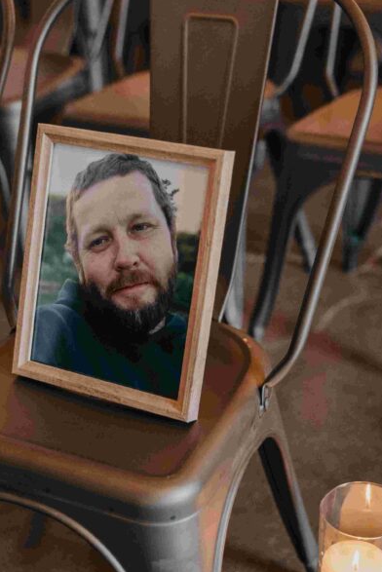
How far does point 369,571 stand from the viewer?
3.45 ft

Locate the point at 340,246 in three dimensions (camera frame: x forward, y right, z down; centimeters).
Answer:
(227, 35, -9)

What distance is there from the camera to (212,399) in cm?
100

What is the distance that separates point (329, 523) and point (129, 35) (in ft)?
6.01

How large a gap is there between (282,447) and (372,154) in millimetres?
603

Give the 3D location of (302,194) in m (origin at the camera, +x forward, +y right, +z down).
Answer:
(1.63, 0.19, -0.15)

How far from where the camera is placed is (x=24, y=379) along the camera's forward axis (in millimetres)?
1039

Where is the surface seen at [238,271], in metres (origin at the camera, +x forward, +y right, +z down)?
(1.65, 0.08, -0.02)

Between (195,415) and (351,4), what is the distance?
1.56ft

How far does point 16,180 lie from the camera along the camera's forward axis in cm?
114

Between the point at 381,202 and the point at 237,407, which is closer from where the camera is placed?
the point at 237,407

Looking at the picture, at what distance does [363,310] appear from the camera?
202 cm

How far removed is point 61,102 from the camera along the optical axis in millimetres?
1946

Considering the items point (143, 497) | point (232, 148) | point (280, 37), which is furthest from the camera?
point (280, 37)

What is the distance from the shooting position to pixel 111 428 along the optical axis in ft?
3.13

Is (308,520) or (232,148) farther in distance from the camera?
(308,520)

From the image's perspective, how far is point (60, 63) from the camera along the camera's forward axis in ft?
6.58

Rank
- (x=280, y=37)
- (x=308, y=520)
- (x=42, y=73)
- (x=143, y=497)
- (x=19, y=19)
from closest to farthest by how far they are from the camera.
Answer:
1. (x=143, y=497)
2. (x=308, y=520)
3. (x=42, y=73)
4. (x=280, y=37)
5. (x=19, y=19)

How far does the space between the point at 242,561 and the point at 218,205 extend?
655mm

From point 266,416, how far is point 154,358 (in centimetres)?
18

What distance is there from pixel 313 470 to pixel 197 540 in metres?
0.69

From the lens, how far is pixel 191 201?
0.93 metres
